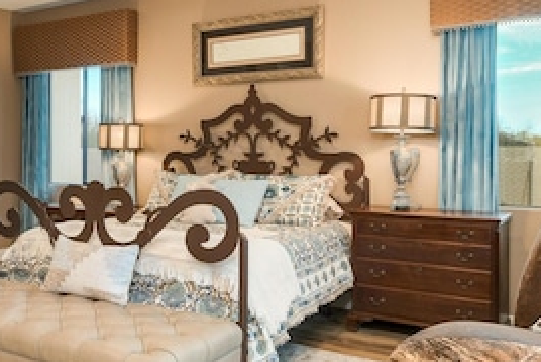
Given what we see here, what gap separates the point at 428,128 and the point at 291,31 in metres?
1.50

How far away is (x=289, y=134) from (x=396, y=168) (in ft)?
3.49

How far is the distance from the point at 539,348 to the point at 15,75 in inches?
250

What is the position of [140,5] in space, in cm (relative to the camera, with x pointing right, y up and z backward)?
(-140, 188, -609)

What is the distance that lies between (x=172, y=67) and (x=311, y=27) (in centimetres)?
150

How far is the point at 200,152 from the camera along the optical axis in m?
5.75

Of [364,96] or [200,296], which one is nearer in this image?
[200,296]

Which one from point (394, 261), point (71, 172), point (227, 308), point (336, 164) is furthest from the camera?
point (71, 172)

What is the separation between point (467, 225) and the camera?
426cm

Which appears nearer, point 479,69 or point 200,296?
point 200,296

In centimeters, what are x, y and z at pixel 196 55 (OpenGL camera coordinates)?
(-75, 124, -573)

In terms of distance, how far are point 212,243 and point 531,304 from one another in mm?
1727

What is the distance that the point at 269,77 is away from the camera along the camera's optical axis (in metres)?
5.47

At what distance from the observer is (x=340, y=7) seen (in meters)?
5.20

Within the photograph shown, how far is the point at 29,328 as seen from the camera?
2.76 meters

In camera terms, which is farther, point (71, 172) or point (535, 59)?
point (71, 172)

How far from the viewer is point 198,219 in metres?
4.59

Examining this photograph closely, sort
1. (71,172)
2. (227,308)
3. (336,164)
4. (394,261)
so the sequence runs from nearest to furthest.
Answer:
(227,308), (394,261), (336,164), (71,172)

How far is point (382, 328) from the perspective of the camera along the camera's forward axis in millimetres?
4759

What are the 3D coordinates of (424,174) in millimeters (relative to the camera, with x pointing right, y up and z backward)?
(1169, 61, -4990)

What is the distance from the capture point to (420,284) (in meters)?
4.40

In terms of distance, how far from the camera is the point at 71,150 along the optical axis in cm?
676

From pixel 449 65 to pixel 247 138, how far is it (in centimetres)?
181
